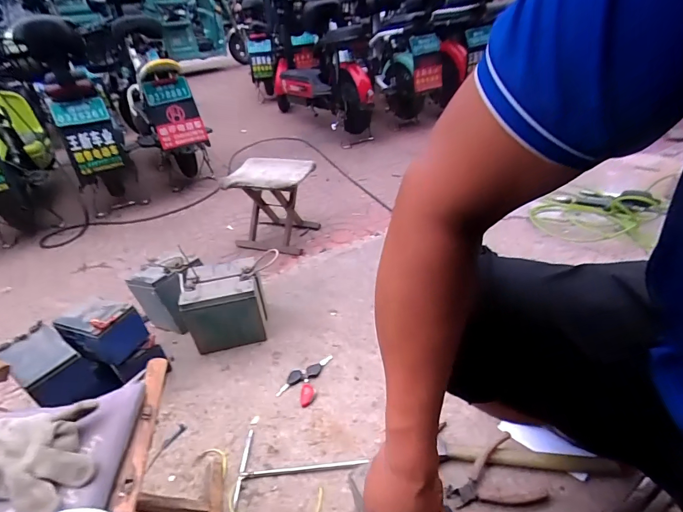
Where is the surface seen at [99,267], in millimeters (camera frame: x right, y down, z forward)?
(-896, 42, 1392)

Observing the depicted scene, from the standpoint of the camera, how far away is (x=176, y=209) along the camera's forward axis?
175.9 cm

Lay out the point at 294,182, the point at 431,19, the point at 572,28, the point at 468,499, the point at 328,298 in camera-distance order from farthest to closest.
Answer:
the point at 431,19 > the point at 294,182 > the point at 328,298 > the point at 468,499 > the point at 572,28

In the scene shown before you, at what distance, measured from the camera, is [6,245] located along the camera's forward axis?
5.177 ft

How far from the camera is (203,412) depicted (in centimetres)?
82.8

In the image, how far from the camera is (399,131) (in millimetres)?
2507

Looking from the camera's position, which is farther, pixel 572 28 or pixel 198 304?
pixel 198 304

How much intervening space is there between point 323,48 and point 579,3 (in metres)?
2.419

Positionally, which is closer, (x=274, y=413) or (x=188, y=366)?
(x=274, y=413)

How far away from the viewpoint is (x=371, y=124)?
7.757 ft

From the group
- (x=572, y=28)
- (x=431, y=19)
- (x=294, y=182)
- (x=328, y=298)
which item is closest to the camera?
(x=572, y=28)

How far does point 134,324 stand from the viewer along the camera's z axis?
86.0cm

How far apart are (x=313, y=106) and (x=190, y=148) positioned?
113.0 cm

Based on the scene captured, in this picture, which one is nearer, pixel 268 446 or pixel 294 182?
pixel 268 446

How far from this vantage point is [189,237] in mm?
1519

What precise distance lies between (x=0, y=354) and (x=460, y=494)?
2.926 feet

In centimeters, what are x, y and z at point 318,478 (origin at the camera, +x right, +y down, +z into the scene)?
(-4.1, 40.1, 67.7)

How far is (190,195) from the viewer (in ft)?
6.019

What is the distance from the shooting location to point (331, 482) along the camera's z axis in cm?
66.9

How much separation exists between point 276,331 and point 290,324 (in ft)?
0.141

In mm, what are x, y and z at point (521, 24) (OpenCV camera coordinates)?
(98, -127, 206)

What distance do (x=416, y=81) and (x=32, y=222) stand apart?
212.7cm

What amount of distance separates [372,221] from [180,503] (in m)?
1.154
